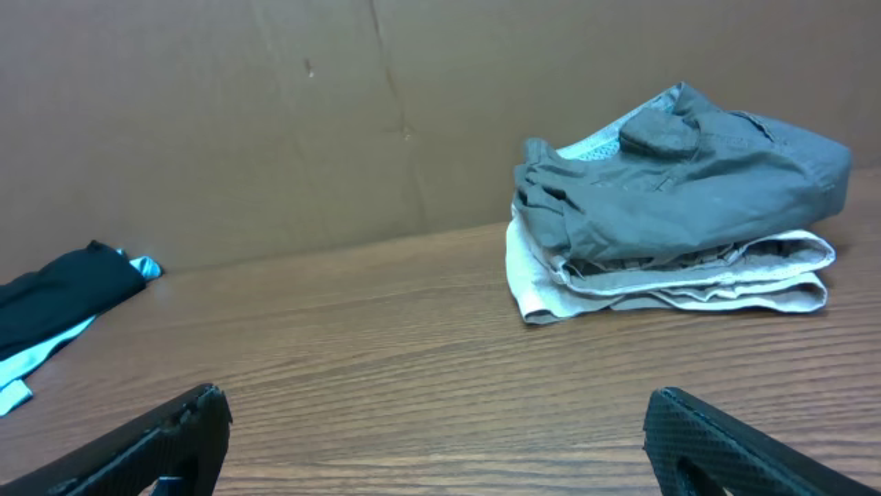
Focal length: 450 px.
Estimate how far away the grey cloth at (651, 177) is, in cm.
41.0
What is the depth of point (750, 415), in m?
0.282
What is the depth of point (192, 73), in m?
0.583
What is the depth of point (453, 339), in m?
0.418
